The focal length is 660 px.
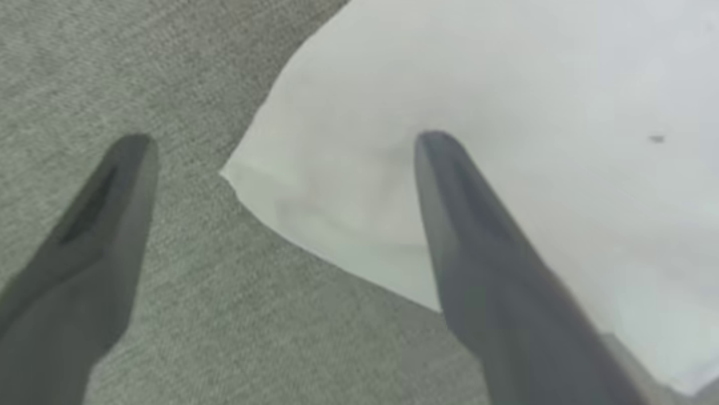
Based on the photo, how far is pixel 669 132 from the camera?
0.456 feet

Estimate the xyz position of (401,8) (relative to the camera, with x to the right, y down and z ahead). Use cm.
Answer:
(0.9, -4.1, 13.3)

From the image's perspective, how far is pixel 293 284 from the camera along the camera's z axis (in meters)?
0.147

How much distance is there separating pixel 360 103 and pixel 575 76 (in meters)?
0.045

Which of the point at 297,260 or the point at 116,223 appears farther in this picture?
the point at 297,260

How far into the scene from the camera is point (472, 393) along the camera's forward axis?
0.156 m

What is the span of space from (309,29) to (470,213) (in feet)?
0.213

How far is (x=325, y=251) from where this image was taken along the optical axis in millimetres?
144

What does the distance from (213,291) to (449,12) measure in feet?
0.260

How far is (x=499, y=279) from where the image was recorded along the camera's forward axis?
0.081 metres

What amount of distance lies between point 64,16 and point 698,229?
14.0cm

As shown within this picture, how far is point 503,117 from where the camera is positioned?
138mm

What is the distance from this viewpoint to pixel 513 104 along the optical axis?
5.43 inches

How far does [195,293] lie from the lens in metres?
0.146

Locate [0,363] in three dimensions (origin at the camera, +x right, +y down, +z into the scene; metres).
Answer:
(-0.037, 0.016, 0.066)

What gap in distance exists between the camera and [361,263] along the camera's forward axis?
0.145 m

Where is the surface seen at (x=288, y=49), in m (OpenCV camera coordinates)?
(-0.015, -0.032, 0.135)

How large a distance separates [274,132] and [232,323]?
0.044 meters

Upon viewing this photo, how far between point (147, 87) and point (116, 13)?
0.67 inches

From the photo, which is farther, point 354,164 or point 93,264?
point 354,164

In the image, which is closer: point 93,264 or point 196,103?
point 93,264
